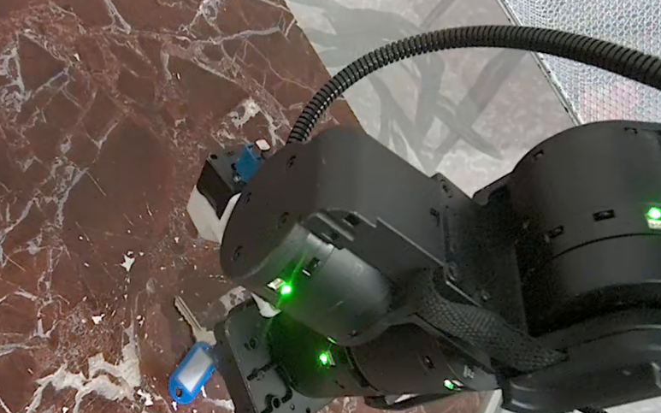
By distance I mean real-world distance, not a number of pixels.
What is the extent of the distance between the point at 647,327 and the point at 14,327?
302mm

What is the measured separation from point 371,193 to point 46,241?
0.818 feet

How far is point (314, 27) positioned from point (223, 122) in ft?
0.983

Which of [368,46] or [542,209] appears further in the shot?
[368,46]

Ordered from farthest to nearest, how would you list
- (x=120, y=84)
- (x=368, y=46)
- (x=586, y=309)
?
1. (x=368, y=46)
2. (x=120, y=84)
3. (x=586, y=309)

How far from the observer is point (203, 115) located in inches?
20.51

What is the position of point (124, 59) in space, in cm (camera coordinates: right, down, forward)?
(-17.7, -11.7, 47.5)

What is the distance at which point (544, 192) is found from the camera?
219mm

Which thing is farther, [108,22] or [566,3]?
[566,3]

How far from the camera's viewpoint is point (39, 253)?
1.118 feet

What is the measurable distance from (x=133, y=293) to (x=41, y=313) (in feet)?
0.232

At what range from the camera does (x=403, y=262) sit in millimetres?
204

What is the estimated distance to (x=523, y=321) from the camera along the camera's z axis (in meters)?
0.214

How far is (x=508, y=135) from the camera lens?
73.2cm

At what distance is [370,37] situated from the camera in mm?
766

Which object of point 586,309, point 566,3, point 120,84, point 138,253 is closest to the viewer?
point 586,309

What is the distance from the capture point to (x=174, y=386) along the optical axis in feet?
1.222

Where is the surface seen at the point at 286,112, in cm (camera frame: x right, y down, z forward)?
(-5.3, -9.1, 62.4)

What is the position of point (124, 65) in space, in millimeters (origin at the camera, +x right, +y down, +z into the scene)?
(-176, -112, 473)

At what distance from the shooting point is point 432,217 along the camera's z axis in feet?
0.705

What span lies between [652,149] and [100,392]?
297mm

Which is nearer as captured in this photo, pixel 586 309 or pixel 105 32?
pixel 586 309

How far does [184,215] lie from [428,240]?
0.288m
